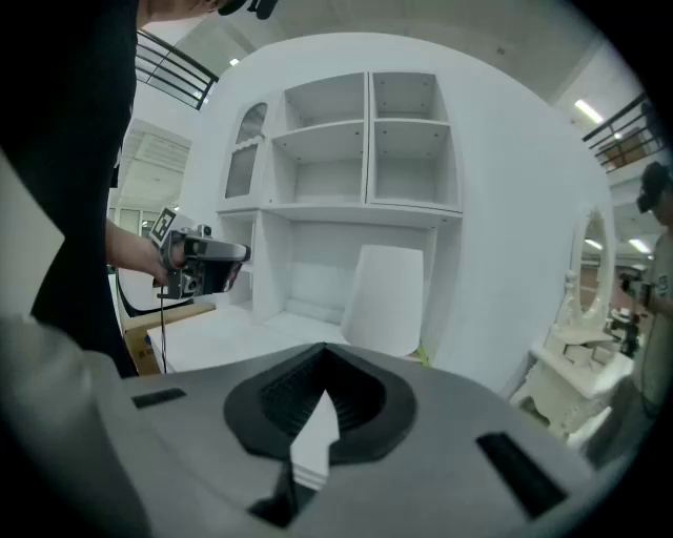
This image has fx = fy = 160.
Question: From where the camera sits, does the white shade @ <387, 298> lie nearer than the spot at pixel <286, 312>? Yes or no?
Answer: Yes

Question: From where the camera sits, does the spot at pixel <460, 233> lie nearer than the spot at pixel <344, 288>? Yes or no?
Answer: Yes

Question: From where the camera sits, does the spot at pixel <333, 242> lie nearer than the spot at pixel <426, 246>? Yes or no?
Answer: No

